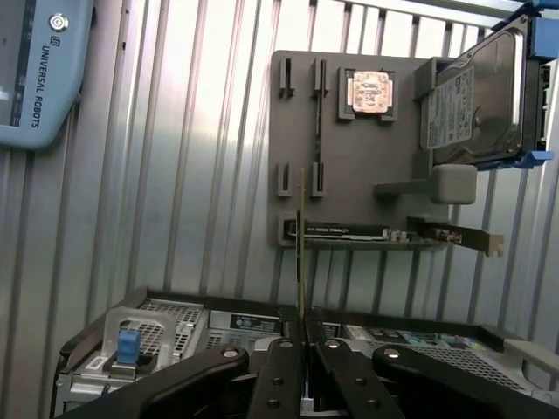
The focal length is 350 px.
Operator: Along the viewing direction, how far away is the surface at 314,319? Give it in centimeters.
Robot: 14.1 cm
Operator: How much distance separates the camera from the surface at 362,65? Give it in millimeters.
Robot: 379 mm
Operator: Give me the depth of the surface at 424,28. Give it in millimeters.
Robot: 391 mm
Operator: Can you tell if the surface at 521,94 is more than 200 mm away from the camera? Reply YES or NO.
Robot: YES
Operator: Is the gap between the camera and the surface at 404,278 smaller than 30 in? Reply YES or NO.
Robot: YES
